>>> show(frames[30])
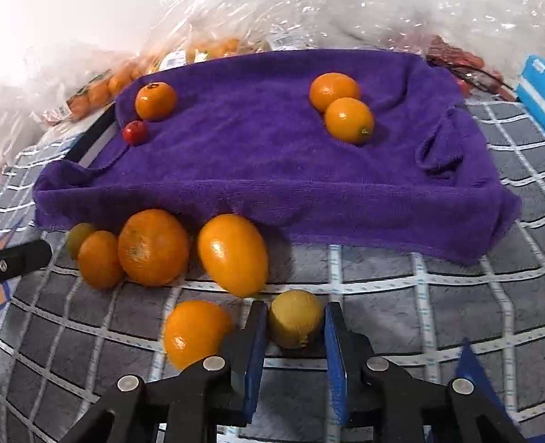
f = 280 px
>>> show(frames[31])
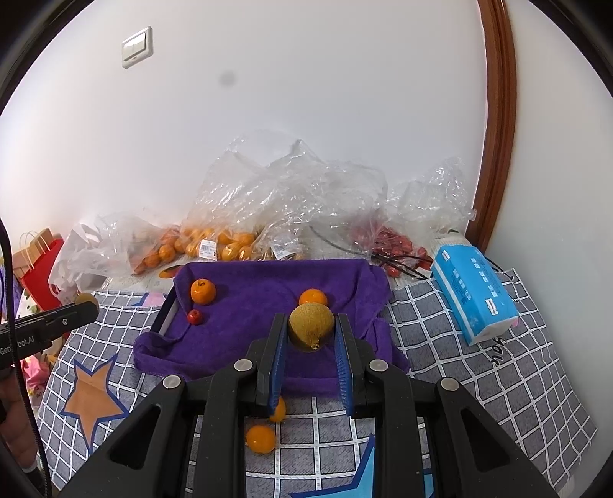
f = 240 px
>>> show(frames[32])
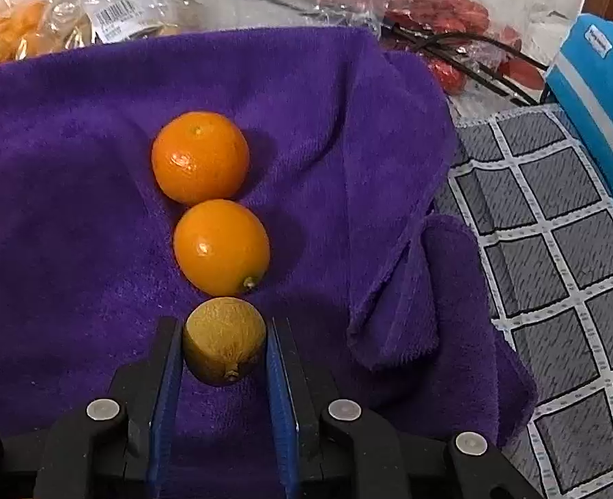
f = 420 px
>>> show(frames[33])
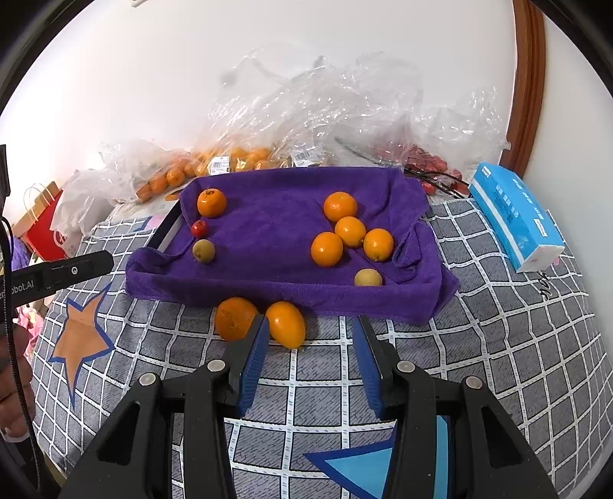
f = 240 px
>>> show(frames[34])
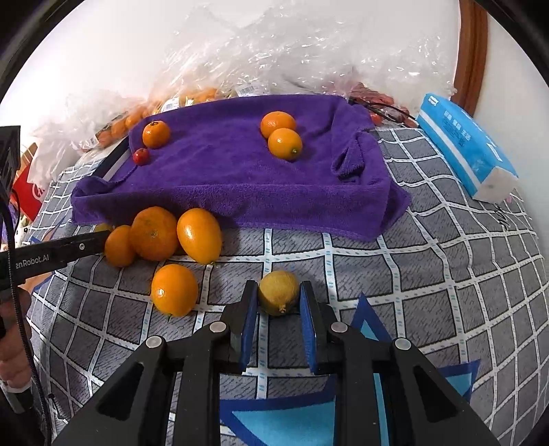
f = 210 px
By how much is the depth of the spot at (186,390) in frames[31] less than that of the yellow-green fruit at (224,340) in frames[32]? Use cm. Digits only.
4.6
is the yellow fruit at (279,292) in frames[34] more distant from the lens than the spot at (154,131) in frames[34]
No.
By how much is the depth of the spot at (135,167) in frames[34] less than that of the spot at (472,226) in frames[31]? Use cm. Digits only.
28.7
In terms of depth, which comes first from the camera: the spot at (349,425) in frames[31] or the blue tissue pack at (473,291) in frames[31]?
spot at (349,425) in frames[31]
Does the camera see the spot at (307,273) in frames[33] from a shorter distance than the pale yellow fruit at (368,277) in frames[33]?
No.
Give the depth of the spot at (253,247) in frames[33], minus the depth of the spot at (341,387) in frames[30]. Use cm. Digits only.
20.5
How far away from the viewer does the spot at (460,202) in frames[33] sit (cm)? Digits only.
28.3
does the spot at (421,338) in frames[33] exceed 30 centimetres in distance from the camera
No.
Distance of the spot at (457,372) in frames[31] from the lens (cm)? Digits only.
23.4
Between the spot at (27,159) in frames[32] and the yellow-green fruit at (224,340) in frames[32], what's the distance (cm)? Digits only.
16.3
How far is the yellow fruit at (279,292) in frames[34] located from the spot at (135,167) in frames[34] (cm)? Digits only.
25.9
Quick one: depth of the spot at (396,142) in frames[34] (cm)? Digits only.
22.2
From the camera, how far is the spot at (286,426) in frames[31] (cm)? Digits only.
21.6
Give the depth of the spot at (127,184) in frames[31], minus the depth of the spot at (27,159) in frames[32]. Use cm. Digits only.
26.3
